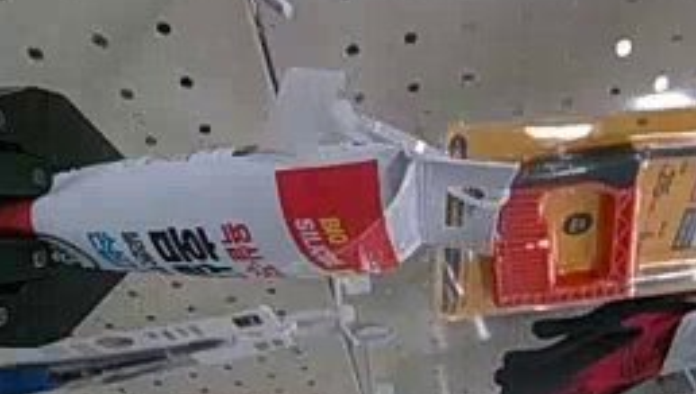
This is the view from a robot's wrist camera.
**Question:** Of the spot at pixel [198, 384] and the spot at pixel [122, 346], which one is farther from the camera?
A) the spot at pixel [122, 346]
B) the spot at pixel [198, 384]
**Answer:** B

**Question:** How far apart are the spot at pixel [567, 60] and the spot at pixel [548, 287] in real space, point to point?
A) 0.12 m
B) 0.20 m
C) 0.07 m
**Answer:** A

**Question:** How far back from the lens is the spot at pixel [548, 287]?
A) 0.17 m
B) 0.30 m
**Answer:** B

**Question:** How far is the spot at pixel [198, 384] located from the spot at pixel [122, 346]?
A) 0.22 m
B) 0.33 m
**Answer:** A

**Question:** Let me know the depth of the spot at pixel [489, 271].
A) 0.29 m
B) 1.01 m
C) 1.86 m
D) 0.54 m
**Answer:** A

